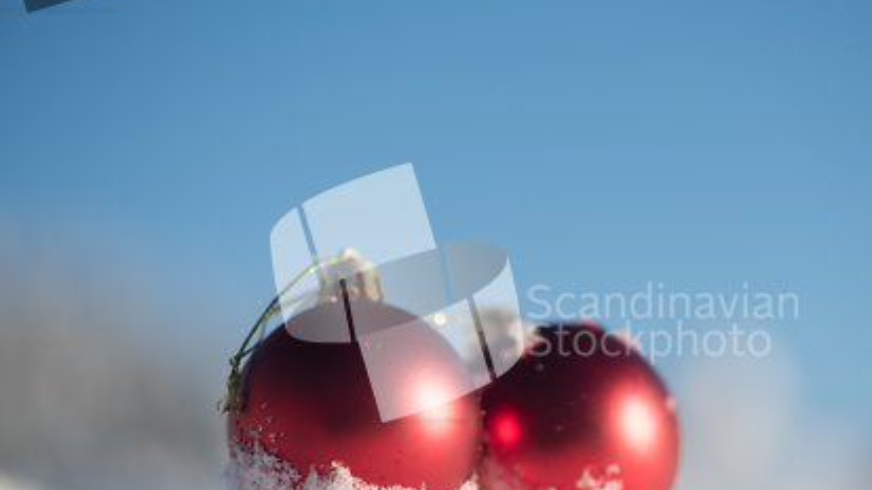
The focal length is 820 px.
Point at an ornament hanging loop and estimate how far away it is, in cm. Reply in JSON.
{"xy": [326, 292], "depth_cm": 21.4}
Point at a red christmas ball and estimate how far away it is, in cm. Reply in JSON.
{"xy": [345, 404], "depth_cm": 18.4}
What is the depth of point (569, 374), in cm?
22.2
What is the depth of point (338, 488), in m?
0.182
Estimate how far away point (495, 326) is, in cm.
24.0
